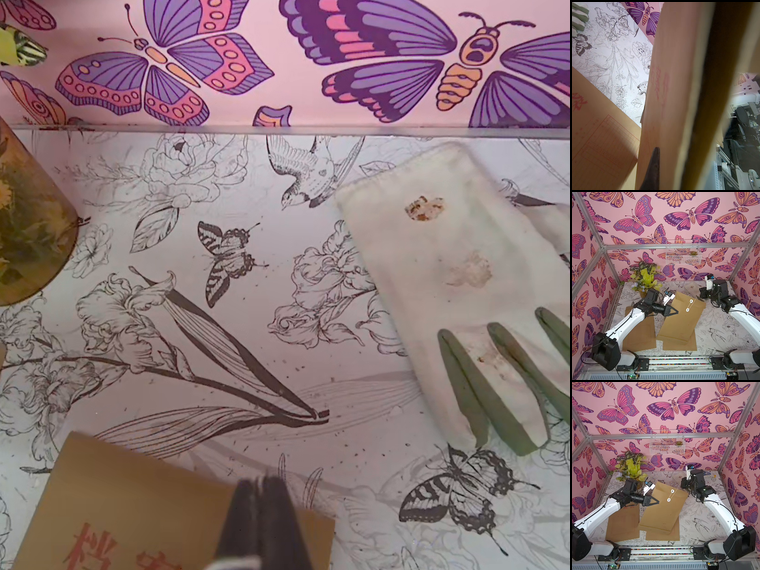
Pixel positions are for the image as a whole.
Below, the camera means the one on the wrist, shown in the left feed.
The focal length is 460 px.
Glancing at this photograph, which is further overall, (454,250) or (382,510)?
(454,250)

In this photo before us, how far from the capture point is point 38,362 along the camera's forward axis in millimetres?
450

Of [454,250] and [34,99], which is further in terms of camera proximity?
[34,99]

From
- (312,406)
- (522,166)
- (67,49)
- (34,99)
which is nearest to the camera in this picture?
(312,406)

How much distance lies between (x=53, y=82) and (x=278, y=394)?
0.478 metres

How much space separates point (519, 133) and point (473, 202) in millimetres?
110

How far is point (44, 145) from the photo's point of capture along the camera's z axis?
0.594 meters

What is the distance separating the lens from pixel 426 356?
1.213 ft

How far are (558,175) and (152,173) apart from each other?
417 mm

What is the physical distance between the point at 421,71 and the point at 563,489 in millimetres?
343

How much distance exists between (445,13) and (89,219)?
1.365 ft

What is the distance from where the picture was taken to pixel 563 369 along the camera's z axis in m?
0.345

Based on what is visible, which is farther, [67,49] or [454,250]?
[67,49]

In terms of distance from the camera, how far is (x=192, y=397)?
1.323 ft

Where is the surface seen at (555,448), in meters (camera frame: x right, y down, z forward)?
(0.184, 0.102, 0.336)

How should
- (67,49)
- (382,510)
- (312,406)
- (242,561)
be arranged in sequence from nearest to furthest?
(242,561) < (382,510) < (312,406) < (67,49)

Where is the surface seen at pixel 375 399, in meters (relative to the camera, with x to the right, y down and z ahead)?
(0.069, 0.082, 0.374)

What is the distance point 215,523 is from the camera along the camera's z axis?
0.349 meters

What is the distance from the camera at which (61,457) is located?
393 mm

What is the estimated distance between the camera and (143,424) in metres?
0.402

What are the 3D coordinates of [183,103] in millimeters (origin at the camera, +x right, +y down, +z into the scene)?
(-128, -210, 547)

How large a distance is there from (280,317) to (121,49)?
1.119 feet

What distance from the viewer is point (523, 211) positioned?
40.7cm
